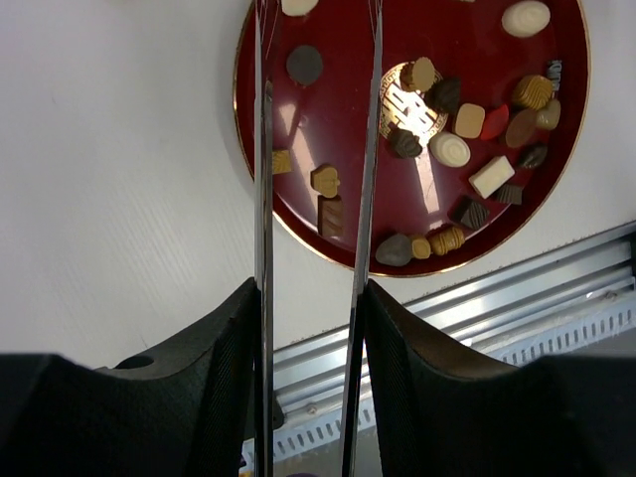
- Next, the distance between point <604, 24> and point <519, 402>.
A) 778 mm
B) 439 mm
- B
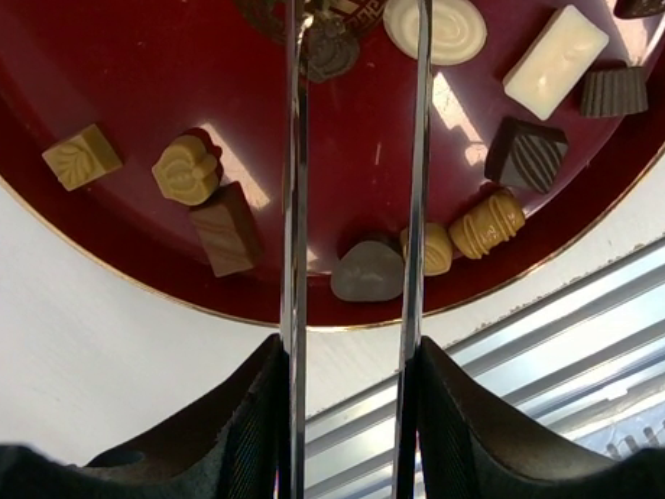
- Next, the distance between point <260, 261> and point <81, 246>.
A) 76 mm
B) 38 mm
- A
